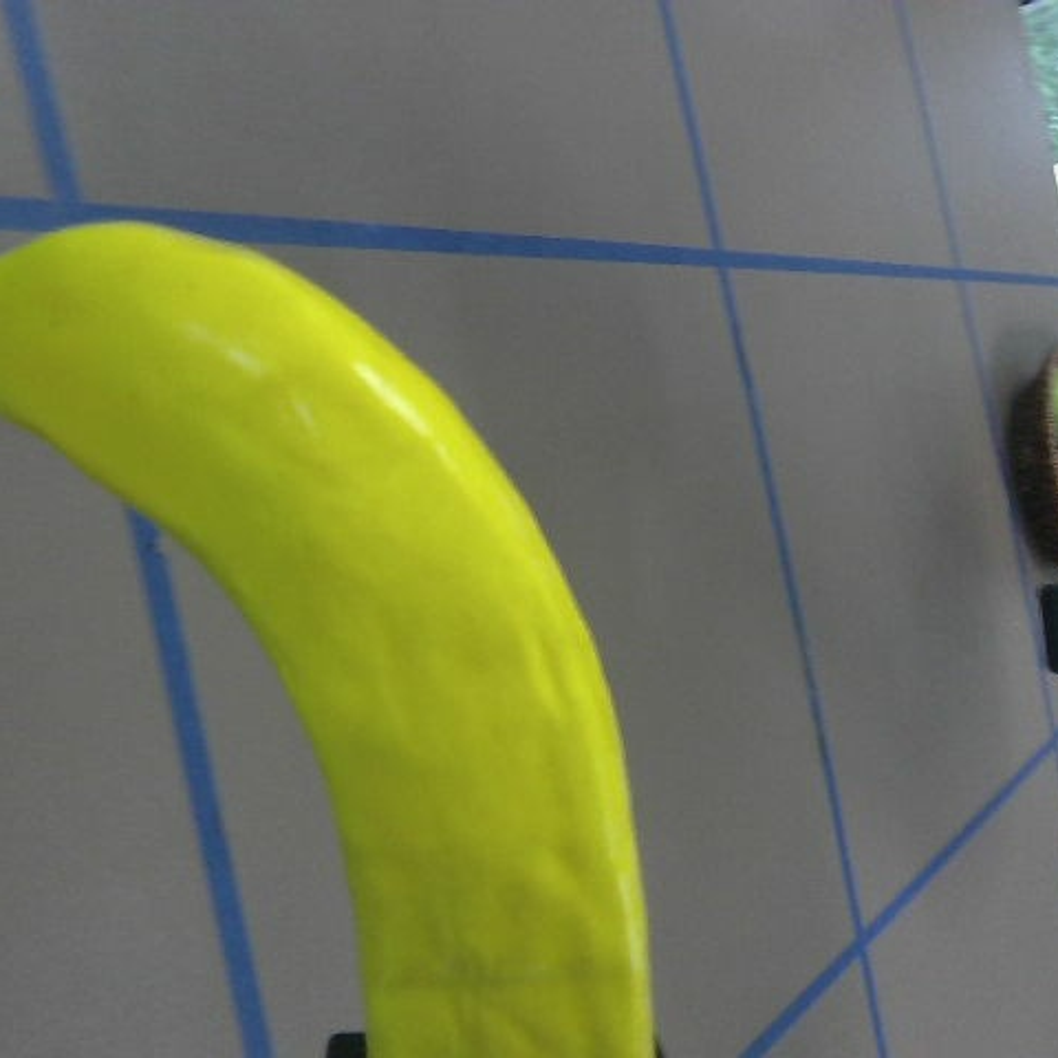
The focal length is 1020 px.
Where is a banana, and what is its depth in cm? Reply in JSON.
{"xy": [206, 384], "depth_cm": 11.2}
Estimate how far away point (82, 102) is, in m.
0.320
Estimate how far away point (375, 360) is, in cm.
12.6
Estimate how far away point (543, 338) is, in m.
0.462
